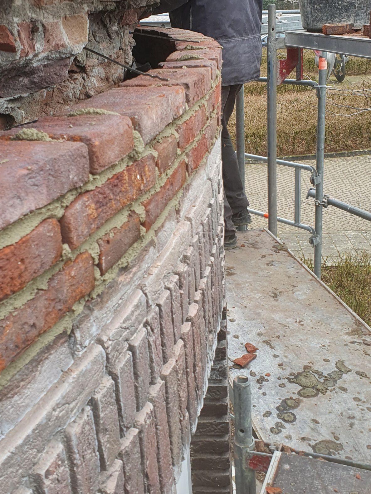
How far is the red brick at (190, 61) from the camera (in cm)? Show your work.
Edges: (160, 62), (221, 68)
Physical span: about 12.7 cm
Span in pixels = sqrt((221 - 160)^2 + (68 - 62)^2) = 61 px
Focal length: about 600 px
Distance from the camera = focal length * physical span / span in pixels = 600 * 12.7 / 61 = 124.9 cm
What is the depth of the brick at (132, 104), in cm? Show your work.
Edges: (76, 108), (185, 108)
Physical span: about 13.7 cm
Span in pixels = 185 - 76 = 109 px
Distance from the camera = focal length * physical span / span in pixels = 600 * 13.7 / 109 = 75.4 cm
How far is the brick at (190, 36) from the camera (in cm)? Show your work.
Edges: (167, 33), (213, 40)
Physical span: about 15.1 cm
Span in pixels = sqrt((213 - 167)^2 + (40 - 33)^2) = 47 px
Distance from the camera = focal length * physical span / span in pixels = 600 * 15.1 / 47 = 192.8 cm
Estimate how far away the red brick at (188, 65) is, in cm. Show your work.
Edges: (161, 62), (216, 75)
Physical span: about 10.5 cm
Span in pixels = sqrt((216 - 161)^2 + (75 - 62)^2) = 57 px
Distance from the camera = focal length * physical span / span in pixels = 600 * 10.5 / 57 = 110.5 cm
